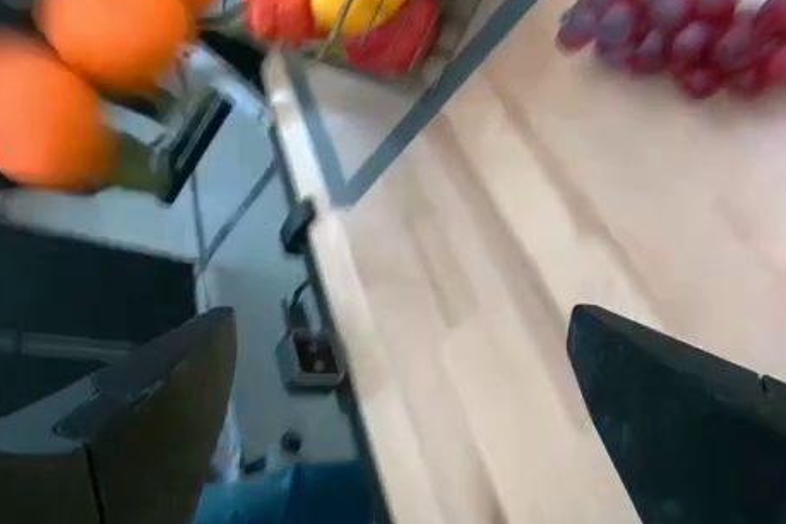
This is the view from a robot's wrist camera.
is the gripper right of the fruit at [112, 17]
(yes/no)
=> yes
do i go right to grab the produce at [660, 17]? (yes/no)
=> yes
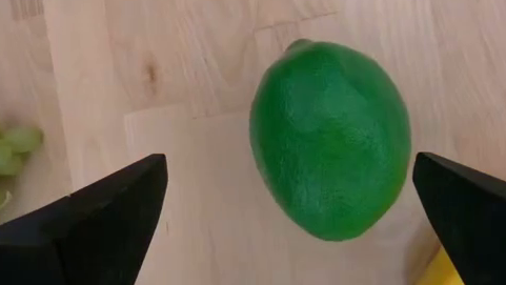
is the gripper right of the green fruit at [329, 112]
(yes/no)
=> no
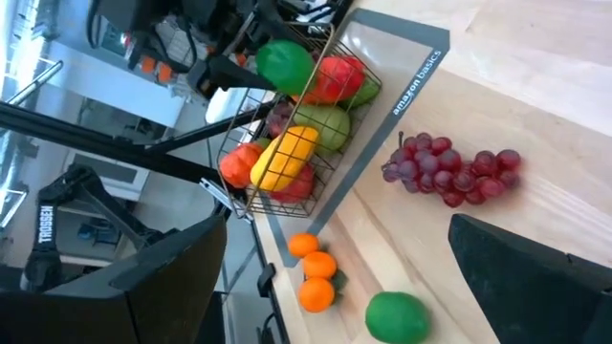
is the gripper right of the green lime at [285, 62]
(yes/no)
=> yes
